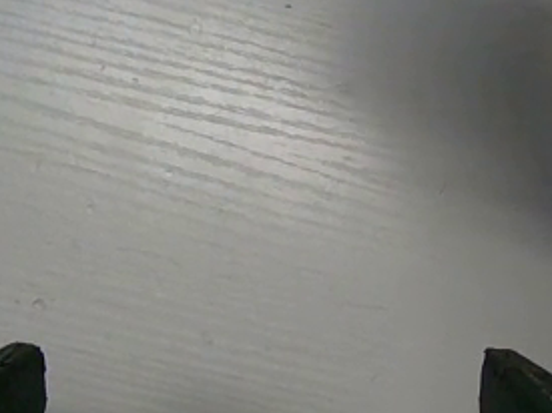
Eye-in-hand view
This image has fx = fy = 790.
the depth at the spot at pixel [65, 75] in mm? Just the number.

256

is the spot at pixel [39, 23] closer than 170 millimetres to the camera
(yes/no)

No.

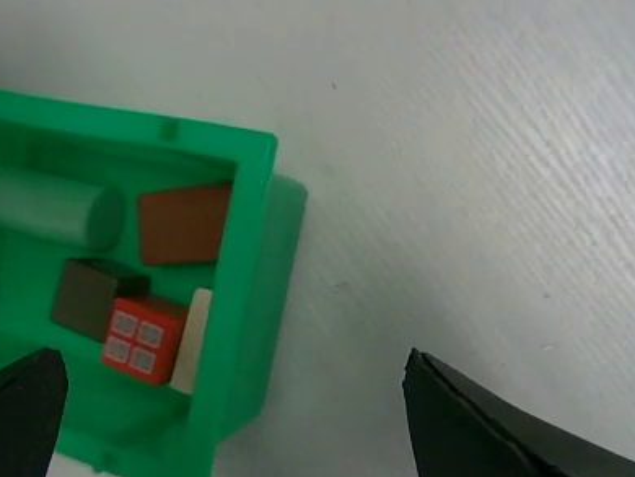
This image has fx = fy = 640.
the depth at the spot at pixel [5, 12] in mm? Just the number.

307

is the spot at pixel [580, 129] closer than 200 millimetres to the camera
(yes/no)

No.

